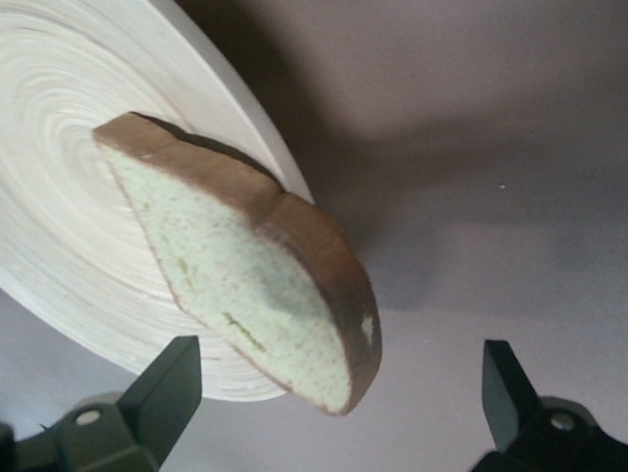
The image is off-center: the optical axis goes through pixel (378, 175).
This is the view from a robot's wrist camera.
How is the bread positioned relative to the camera? Give its x, y, z in cm, where the axes are x right, y down, z forward. -> -4.4, 3.1, 17.3
